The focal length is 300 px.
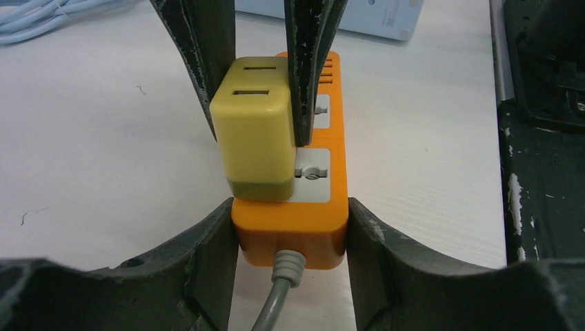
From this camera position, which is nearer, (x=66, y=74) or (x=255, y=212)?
(x=255, y=212)

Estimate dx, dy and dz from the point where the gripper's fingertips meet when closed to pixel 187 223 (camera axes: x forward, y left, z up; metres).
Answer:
(0.047, 0.071, -0.019)

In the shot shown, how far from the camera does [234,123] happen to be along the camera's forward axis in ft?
0.310

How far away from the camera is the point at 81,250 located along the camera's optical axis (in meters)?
0.187

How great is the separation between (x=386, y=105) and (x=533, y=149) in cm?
11.3

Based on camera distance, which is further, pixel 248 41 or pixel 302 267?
pixel 248 41

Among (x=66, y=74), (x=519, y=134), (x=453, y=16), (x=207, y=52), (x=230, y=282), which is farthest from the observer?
(x=453, y=16)

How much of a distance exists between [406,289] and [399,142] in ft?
0.583

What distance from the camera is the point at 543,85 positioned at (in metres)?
0.247

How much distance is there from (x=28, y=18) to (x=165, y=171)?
267mm

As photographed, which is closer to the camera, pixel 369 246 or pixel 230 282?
pixel 369 246

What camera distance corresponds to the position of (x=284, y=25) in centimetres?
32.8

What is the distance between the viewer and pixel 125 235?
0.632ft

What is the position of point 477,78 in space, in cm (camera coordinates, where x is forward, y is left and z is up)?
(26.9, -16.4, 8.0)

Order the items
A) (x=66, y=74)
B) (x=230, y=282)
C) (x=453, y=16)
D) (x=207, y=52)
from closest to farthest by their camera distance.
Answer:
(x=207, y=52) < (x=230, y=282) < (x=66, y=74) < (x=453, y=16)

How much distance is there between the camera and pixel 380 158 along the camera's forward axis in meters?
0.221

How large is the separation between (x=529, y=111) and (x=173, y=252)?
0.889 ft

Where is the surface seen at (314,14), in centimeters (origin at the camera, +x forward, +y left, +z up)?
(8.4, -0.5, 4.3)

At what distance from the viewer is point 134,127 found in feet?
0.815

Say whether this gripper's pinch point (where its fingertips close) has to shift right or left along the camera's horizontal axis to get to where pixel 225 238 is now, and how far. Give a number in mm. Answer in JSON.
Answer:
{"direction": "left", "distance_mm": 25}

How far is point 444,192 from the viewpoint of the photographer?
7.98 inches

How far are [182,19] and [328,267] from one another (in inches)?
4.33

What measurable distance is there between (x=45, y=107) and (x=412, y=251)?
0.328 metres

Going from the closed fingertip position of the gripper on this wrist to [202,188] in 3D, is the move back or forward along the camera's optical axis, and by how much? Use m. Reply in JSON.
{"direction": "forward", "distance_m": 0.062}

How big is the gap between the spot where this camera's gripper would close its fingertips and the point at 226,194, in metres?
0.075

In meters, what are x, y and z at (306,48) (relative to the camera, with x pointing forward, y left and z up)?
(0.091, -0.003, 0.036)

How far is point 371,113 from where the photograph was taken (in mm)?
247
